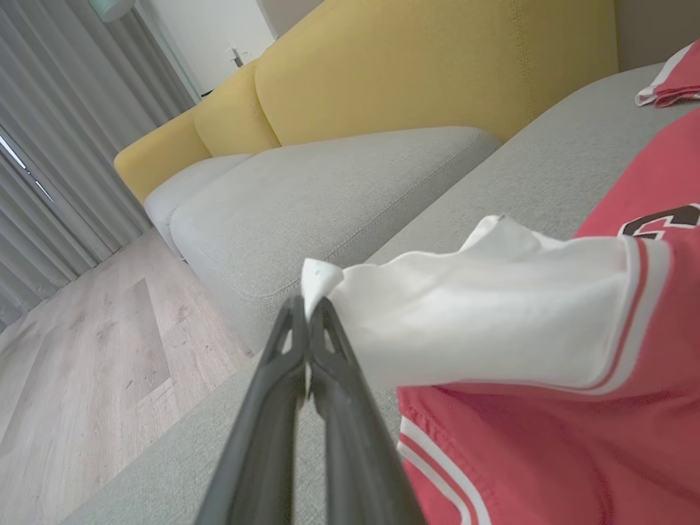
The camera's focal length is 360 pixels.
1. Estimate how far the spot at pixel (142, 252) lies from the spot at pixel (199, 436) in the physical scene. Answer in centimeters.
263
2. What's the range from the camera to the wooden floor at (79, 364)? Answer in centimeters.
139
3. What distance separates the yellow backrest at (424, 66) from the wooden floor at (79, 364)? Answer in centimeters.
169
4. The spot at pixel (47, 144) is how far from the spot at pixel (86, 286)? Answer in centimeters.
119
